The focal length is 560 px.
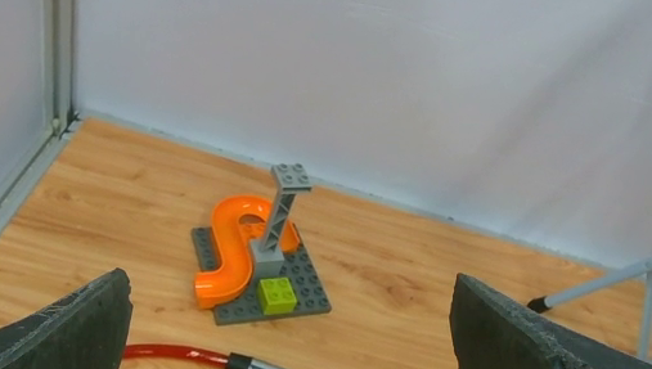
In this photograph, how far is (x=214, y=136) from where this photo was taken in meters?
0.767

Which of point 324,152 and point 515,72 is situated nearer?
point 515,72

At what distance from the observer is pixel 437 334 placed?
628 millimetres

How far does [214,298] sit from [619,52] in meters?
0.533

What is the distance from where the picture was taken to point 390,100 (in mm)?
718

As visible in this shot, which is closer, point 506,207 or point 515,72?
point 515,72

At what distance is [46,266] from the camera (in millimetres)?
532

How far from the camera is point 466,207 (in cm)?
81.6

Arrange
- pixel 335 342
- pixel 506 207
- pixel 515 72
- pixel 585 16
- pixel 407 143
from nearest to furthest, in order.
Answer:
pixel 335 342, pixel 585 16, pixel 515 72, pixel 407 143, pixel 506 207

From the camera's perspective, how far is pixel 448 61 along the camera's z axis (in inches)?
26.87

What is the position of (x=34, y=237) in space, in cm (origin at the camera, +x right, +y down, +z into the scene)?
(-30.2, 5.4, 55.4)

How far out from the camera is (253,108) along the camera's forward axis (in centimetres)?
73.7

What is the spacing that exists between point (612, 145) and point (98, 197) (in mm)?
642

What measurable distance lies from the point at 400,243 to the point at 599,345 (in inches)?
24.84

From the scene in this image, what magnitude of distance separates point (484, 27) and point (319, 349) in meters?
0.405

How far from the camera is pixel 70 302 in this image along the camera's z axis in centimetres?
11.1

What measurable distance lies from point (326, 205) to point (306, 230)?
2.49 inches

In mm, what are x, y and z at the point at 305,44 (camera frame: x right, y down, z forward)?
(-26, -168, 682)

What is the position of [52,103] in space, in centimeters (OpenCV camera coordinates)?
(-36.3, -10.7, 72.2)

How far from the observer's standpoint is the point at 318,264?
652 millimetres

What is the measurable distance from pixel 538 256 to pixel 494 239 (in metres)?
0.068

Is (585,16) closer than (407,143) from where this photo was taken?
Yes

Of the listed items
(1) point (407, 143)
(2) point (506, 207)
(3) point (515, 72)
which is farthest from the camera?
(2) point (506, 207)
